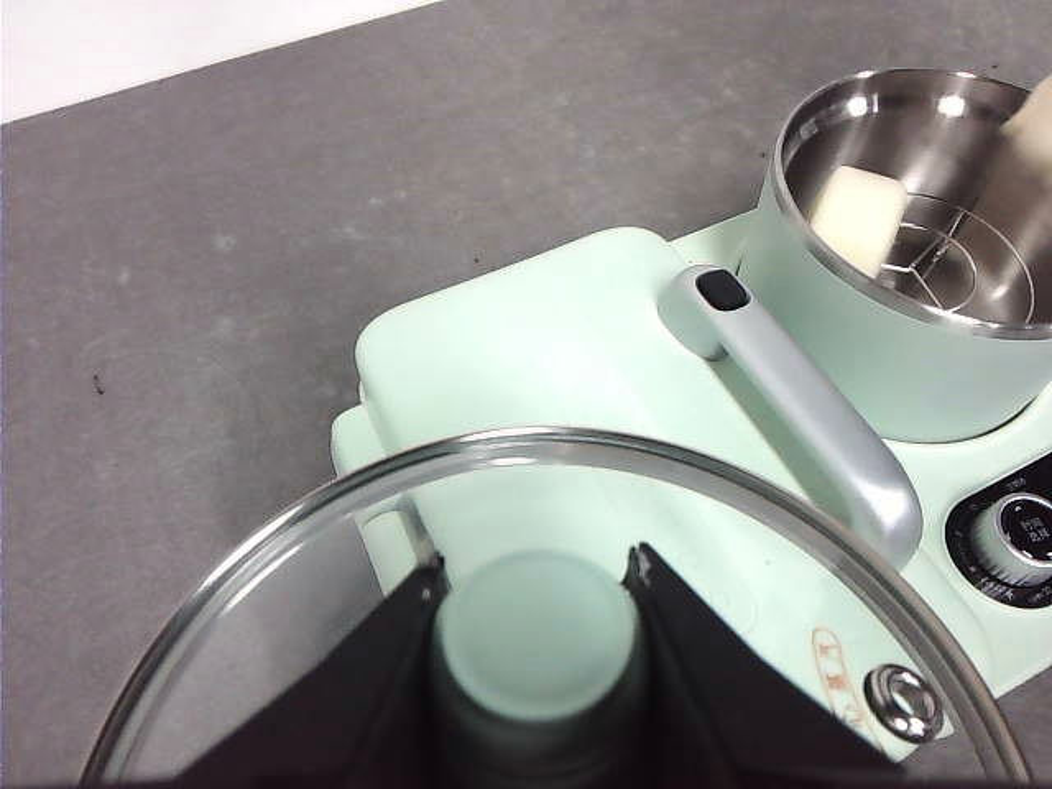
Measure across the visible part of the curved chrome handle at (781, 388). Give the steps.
Physical size ≈ 13.5 cm
Opposite edges: (678, 276), (919, 538)
Apparent size = √((919 − 678)² + (538 − 276)²) = 356 px
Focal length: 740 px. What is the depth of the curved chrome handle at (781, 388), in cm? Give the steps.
Depth = focal length × physical size ÷ apparent size = 740 × 13.5 ÷ 356 = 28.1 cm
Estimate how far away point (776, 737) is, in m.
0.071
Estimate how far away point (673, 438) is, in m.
0.303
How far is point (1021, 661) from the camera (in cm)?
28.7
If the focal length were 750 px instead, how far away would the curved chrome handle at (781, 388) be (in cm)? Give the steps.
Depth = focal length × physical size ÷ apparent size = 750 × 13.5 ÷ 356 = 28.4 cm
